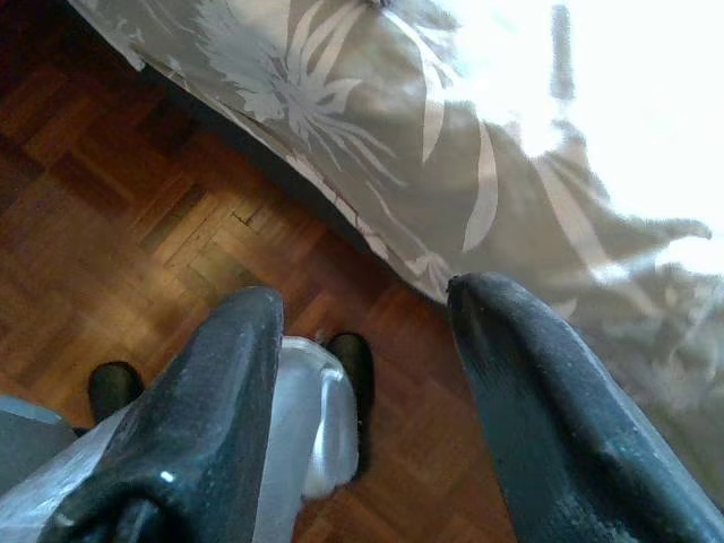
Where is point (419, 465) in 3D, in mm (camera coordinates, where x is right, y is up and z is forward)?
(90, -292, 670)

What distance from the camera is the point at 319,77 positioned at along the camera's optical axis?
0.310m

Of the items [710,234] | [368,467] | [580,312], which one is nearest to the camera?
[710,234]

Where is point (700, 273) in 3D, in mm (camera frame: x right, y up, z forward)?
(206, -2, 268)

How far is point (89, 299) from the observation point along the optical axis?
2.223ft

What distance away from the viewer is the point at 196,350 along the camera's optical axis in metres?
0.068

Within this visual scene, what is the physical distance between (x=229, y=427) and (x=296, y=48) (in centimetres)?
30.2

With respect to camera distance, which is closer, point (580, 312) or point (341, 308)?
point (580, 312)

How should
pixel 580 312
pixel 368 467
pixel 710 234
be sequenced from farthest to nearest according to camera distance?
pixel 368 467 > pixel 580 312 > pixel 710 234

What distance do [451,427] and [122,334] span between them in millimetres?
513

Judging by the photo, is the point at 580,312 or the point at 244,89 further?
the point at 244,89

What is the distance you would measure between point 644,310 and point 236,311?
29.8 cm

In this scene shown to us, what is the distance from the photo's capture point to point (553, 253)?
0.972 ft

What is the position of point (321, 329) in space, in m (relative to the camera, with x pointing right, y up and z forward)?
(-0.057, -0.092, 0.686)

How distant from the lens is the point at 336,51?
29.5cm

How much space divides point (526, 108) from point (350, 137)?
0.132 meters

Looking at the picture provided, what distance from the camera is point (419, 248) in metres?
0.392

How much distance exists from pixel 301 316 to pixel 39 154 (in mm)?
476

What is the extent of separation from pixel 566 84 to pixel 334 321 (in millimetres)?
490

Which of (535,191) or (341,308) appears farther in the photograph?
(341,308)

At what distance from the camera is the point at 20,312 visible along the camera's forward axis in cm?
67.1

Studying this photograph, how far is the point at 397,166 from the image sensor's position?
33.2cm

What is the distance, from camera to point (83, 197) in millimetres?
690
